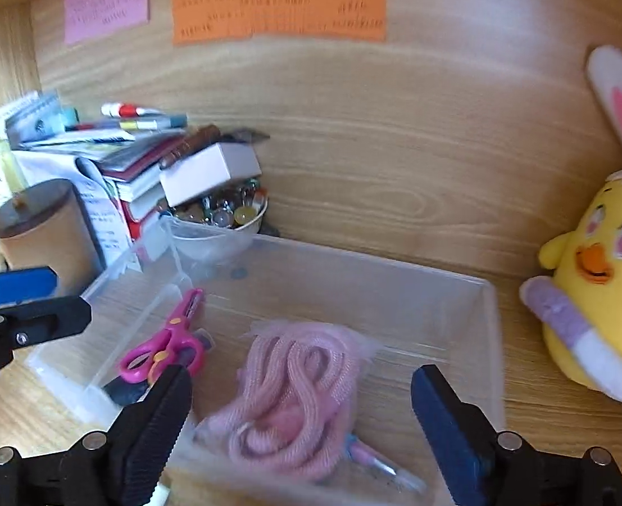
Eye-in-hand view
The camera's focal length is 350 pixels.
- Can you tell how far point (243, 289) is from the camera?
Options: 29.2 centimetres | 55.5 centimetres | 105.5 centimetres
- 29.2 centimetres
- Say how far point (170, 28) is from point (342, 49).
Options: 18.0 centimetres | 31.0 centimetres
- 18.0 centimetres
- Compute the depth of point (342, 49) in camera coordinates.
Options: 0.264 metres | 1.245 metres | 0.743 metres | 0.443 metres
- 0.264 metres
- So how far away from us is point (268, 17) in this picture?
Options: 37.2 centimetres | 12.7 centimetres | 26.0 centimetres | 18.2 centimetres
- 26.0 centimetres
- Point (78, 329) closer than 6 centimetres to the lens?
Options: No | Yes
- No
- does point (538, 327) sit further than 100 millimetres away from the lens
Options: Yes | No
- Yes
